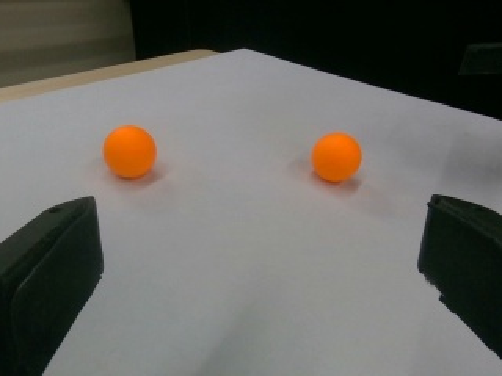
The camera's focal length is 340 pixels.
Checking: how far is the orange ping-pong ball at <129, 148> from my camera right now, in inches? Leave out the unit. 9.8
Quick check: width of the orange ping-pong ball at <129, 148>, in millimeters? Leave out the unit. 37
